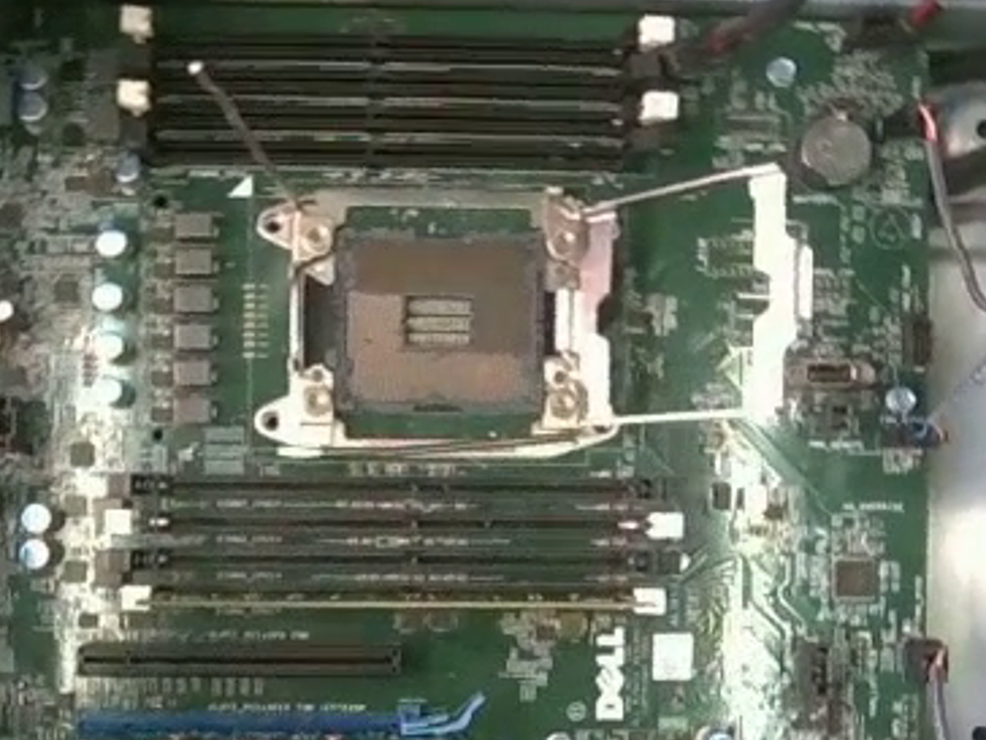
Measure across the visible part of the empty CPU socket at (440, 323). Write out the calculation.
True size ≈ 8.5 cm
Edge pixels: (293, 323), (597, 323)
Size in the image = 597 - 293 = 304 px
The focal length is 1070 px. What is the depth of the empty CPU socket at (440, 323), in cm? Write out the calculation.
Depth = focal length × true size / size in the image = 1070 × 8.5 / 304 = 29.9 cm
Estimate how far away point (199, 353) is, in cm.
30.2
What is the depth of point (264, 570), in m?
0.300
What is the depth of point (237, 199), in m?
0.303
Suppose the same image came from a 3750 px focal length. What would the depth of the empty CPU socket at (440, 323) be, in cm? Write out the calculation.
Depth = focal length × true size / size in the image = 3750 × 8.5 / 304 = 104.9 cm
